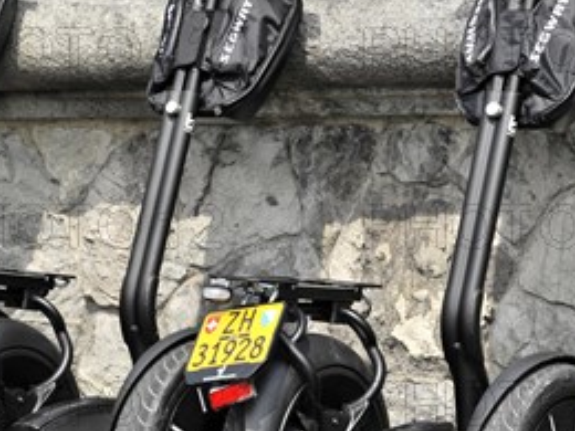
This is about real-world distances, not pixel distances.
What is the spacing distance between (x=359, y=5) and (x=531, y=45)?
0.83m

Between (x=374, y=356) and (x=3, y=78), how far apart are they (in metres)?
1.70

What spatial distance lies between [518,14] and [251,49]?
82 centimetres

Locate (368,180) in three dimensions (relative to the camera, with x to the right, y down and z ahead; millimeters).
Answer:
(217, -95, 7236)

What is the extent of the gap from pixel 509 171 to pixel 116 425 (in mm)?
1333

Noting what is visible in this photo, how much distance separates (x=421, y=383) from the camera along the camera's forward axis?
7198 millimetres

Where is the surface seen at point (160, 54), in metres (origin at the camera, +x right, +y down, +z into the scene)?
(-0.33, -0.41, 6.86)

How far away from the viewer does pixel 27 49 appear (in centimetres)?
753

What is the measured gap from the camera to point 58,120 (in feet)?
25.5

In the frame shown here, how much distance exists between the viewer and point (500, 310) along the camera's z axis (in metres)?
7.03

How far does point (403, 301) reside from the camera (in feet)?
23.7

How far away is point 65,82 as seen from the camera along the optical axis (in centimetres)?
756

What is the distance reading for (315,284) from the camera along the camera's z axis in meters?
6.35

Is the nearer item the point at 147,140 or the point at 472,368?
the point at 472,368

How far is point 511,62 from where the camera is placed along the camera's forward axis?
6.24 metres

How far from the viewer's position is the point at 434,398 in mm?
7175

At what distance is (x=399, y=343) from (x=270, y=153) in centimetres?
64

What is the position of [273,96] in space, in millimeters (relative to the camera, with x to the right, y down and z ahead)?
(-39, -324, 7266)

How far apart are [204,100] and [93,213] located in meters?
1.05
